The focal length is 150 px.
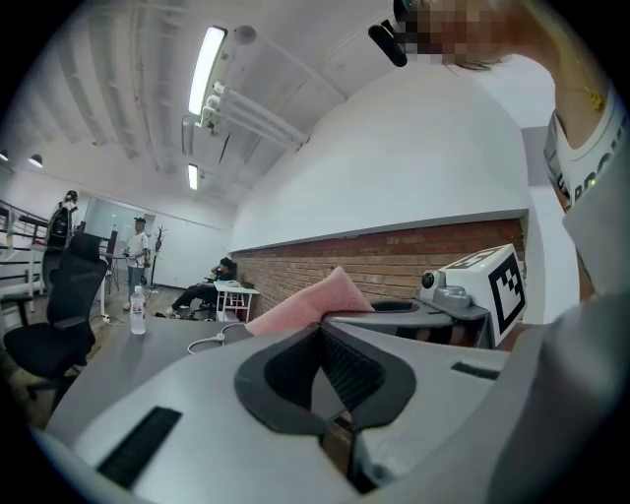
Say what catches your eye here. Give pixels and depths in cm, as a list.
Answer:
- cloth [310,299]: 11.9 cm

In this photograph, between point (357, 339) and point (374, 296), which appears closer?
point (357, 339)

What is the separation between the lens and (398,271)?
793 mm

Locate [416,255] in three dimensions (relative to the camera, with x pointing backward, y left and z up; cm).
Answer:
(-72.9, -55.8, -3.0)

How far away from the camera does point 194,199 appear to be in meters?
3.98

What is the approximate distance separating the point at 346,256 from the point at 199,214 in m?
5.22

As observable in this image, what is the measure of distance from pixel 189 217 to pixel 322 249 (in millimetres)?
5008

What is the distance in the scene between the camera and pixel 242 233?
3.32 m

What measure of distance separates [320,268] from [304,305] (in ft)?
3.88

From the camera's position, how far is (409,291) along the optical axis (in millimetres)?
718

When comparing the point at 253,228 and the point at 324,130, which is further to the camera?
the point at 253,228

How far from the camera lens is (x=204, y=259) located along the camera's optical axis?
424.0cm

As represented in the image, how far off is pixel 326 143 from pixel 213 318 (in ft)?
10.66

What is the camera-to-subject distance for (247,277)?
2842 millimetres

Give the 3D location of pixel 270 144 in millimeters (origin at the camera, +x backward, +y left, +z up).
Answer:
(-2288, 818, 1910)

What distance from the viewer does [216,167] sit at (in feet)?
8.28

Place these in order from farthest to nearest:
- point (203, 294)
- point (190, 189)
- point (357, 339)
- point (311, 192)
point (190, 189)
point (203, 294)
point (311, 192)
point (357, 339)

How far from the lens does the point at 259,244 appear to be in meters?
2.25
